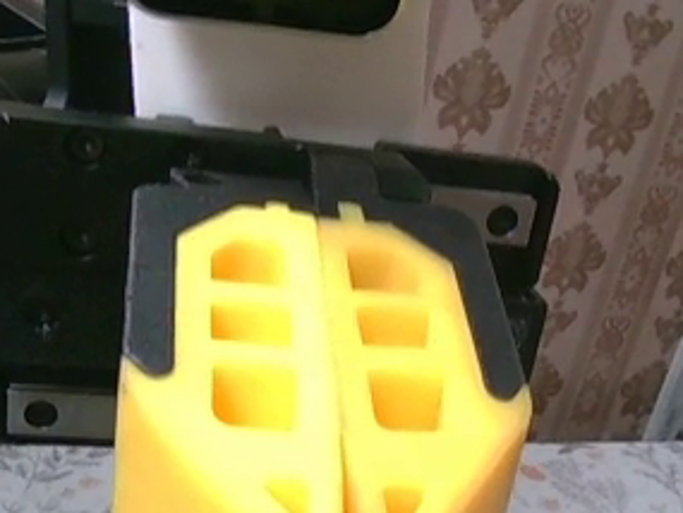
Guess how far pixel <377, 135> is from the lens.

17.4 centimetres

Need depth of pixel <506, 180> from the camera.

17.4 centimetres

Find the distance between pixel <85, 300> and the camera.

15.7 centimetres

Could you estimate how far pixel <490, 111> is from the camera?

78.2 centimetres

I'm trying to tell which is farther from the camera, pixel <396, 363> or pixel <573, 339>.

Pixel <573, 339>

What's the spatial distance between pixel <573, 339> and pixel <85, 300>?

80.0 centimetres

